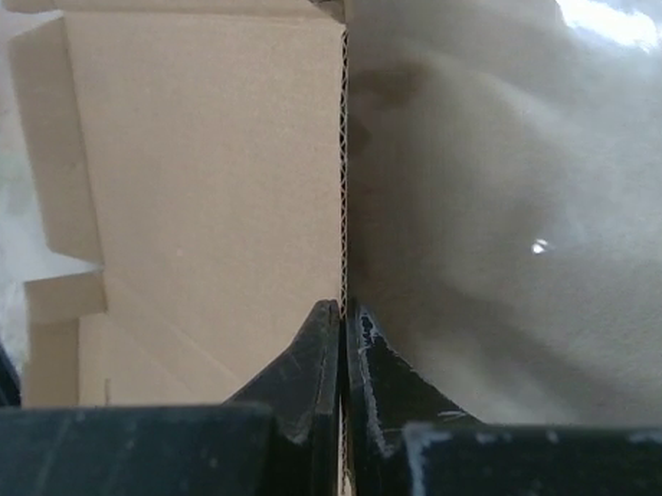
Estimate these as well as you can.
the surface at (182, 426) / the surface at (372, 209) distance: 15.5 cm
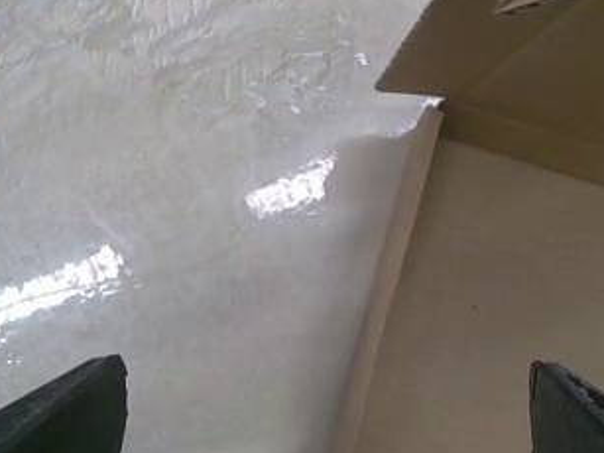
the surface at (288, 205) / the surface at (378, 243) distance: 3.4 cm
